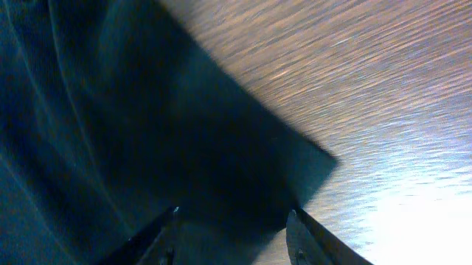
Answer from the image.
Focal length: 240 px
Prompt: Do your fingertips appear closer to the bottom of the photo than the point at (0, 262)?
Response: No.

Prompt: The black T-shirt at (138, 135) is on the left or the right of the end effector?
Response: It's left for the black T-shirt at (138, 135).

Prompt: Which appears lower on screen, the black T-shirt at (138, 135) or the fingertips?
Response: In the picture, the fingertips appear lower than the black T-shirt at (138, 135).

